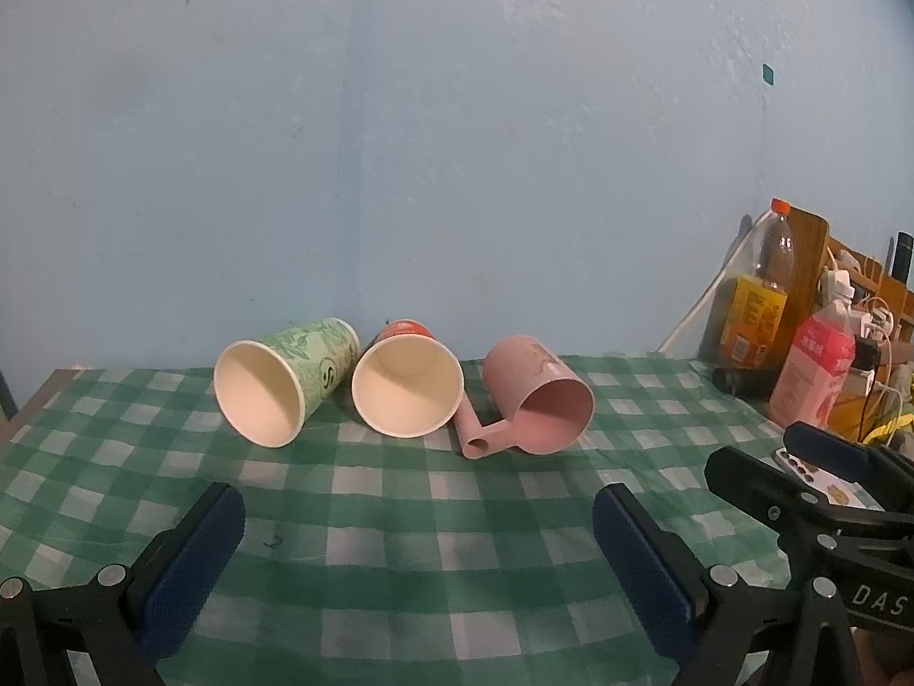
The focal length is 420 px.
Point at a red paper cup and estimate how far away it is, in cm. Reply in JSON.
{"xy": [406, 385], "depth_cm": 38.8}
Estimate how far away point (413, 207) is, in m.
0.389
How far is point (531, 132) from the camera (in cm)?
36.8
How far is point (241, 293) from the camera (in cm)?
39.6
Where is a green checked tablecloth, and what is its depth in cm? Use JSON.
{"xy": [391, 559], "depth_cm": 23.5}
